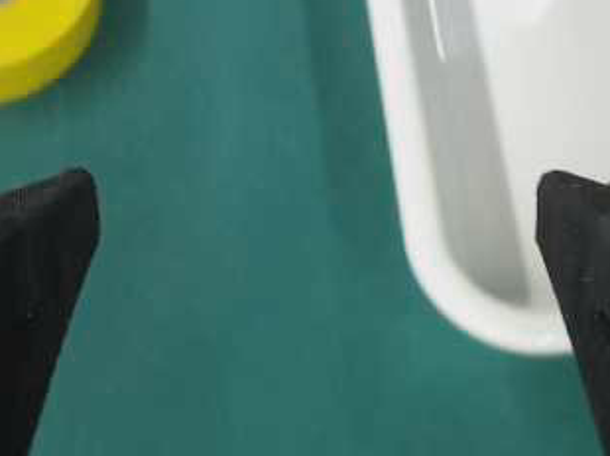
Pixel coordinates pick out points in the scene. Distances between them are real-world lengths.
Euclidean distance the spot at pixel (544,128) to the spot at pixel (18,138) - 153 millimeters.
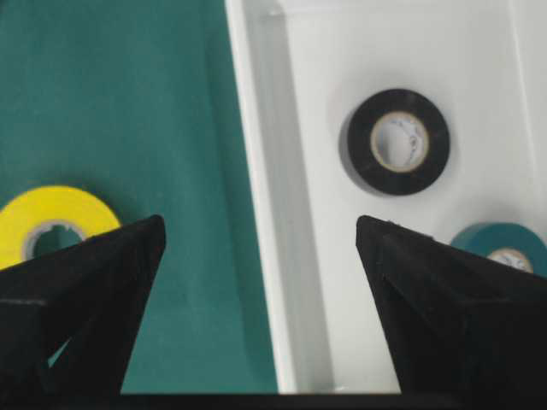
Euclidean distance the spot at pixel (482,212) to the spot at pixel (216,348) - 197 millimeters.
